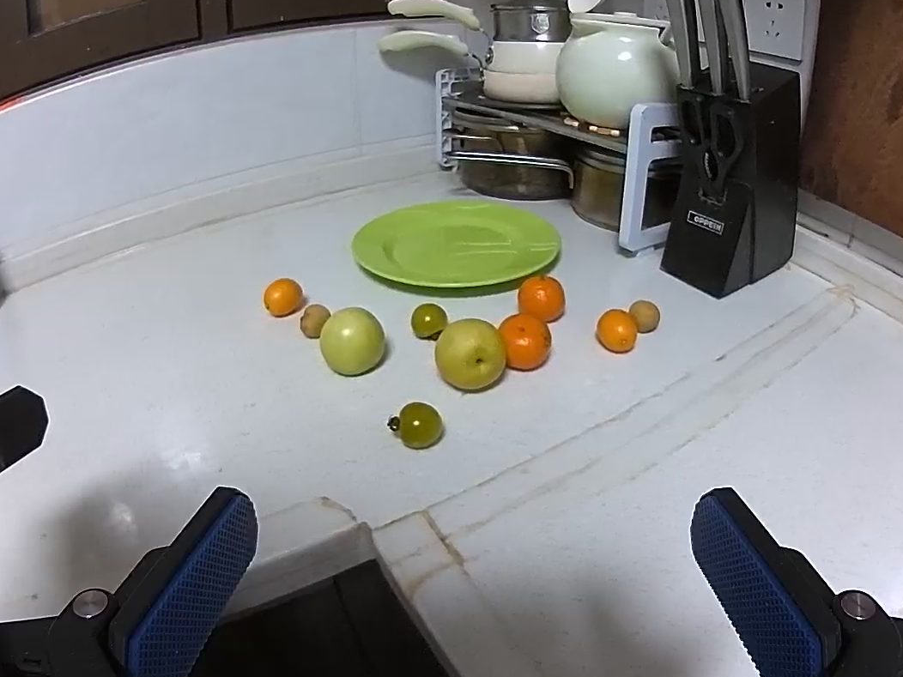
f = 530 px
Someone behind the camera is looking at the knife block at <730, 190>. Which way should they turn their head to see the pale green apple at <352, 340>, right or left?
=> Left
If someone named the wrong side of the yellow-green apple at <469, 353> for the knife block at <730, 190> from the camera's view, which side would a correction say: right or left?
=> Right
